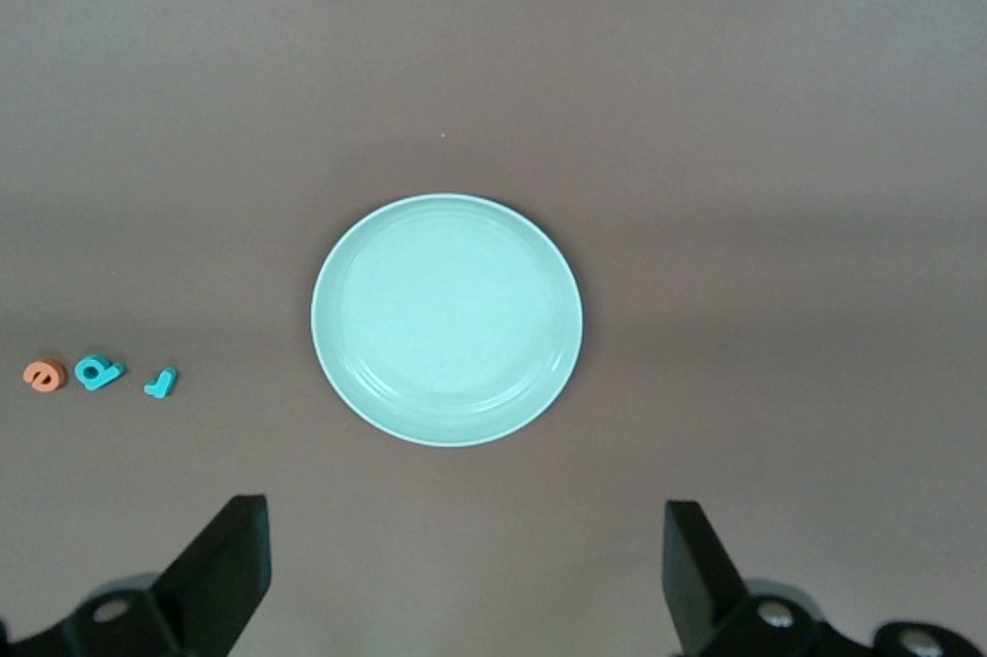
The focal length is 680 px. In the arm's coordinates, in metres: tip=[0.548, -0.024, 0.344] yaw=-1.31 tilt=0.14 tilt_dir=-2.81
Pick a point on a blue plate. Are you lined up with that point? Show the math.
Blue plate: pixel (449, 306)
Spot straight below the gripper: (491, 233)
Offset right in the picture: about -0.034 m
Offset up in the picture: about -0.056 m
Picture right, in the arm's axes = (cos(yaw), sin(yaw)) = (cos(-1.31), sin(-1.31)) = (0.258, -0.966)
Picture up, in the arm's axes = (-sin(yaw), cos(yaw)) = (0.966, 0.258)
Move = offset right * picture right + offset up * picture up = -0.034 * (0.258, -0.966) + (-0.056) * (0.966, 0.258) = (-0.063, 0.018) m
New position = tip + move = (0.548, -0.024) + (-0.063, 0.018) = (0.485, -0.006) m
Distance to move = sqrt((-0.063)^2 + 0.018^2) = 0.066 m
Lined up (within 0.02 m)? 0.066 >= 0.02, so no
